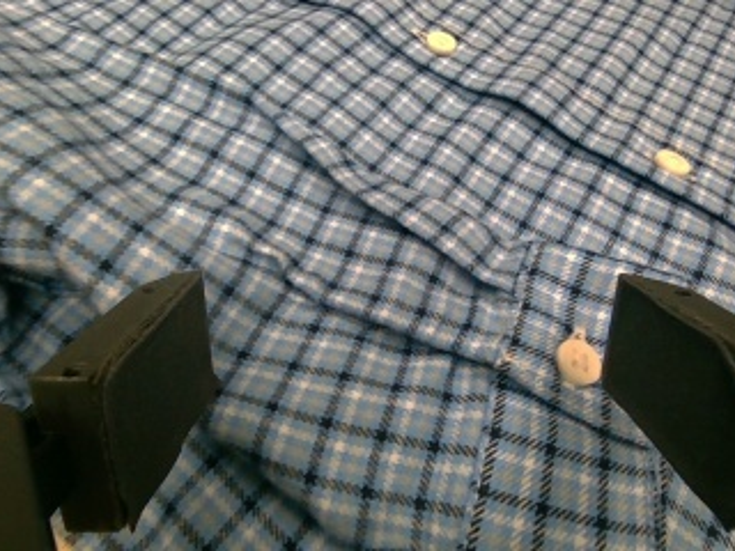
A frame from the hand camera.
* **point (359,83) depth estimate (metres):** 0.15
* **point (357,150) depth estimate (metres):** 0.14
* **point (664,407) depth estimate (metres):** 0.08
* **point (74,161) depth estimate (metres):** 0.10
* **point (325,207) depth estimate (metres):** 0.13
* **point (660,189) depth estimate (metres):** 0.14
